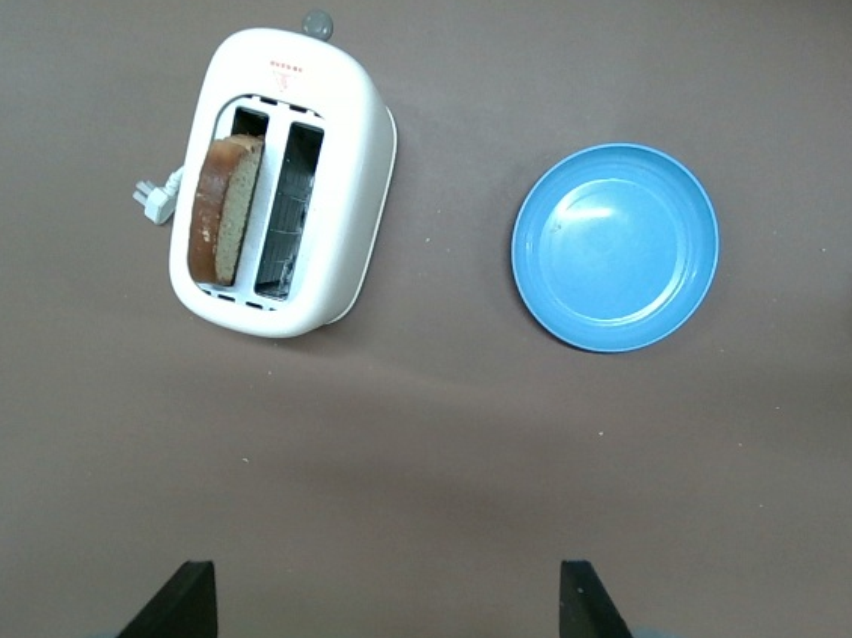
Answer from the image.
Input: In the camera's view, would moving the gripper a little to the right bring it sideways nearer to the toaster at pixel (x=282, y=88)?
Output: no
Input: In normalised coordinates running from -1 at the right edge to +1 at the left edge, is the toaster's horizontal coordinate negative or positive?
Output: positive
